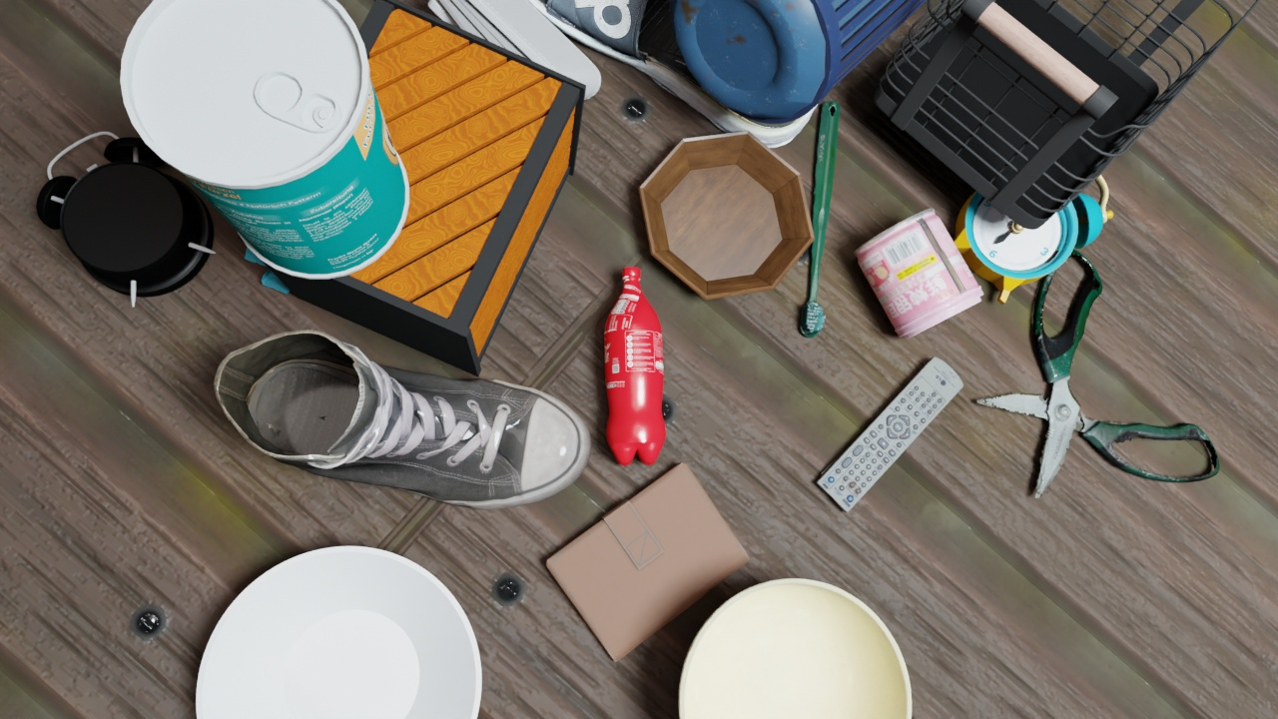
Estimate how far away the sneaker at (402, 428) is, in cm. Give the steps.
Edges: (214, 373), (583, 471)
Actual size parallel to the image plane ≈ 24.5 cm
Size in the image = sqrt((583 - 214)^2 + (471 - 373)^2) = 382 px
Focal length ≈ 920 px
Depth = focal length * actual size / size in the image = 920 * 24.5 / 382 = 59.0 cm
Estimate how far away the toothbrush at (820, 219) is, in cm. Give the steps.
Edges: (831, 101), (811, 337)
Actual size parallel to the image plane ≈ 18.2 cm
Size in the image = sqrt((831 - 811)^2 + (337 - 101)^2) = 237 px
Depth = focal length * actual size / size in the image = 920 * 18.2 / 237 = 70.6 cm
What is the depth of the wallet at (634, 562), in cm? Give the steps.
Edges: (579, 614), (717, 509)
Actual size parallel to the image plane ≈ 12.2 cm
Size in the image = sqrt((717 - 579)^2 + (614 - 509)^2) = 173 px
Depth = focal length * actual size / size in the image = 920 * 12.2 / 173 = 64.9 cm
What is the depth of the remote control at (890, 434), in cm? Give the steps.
Edges: (951, 368), (831, 498)
Actual size parallel to the image plane ≈ 13.1 cm
Size in the image = sqrt((951 - 831)^2 + (498 - 368)^2) = 177 px
Depth = focal length * actual size / size in the image = 920 * 13.1 / 177 = 68.1 cm
